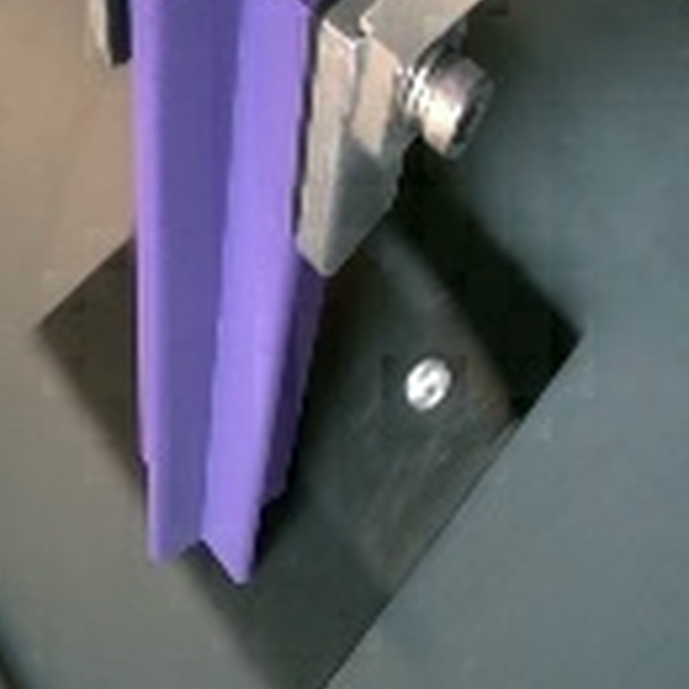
From the look of it, pixel (416, 103) is 104mm from the camera.
Ranking pixel (347, 103) and pixel (681, 628) by depth, the farther comes out as pixel (681, 628).
The distance from the camera to pixel (495, 522) comes out to 241mm.
Pixel (516, 166) lies at roughly 226mm from the camera.
Pixel (405, 580) has a depth from the camera of 248mm.
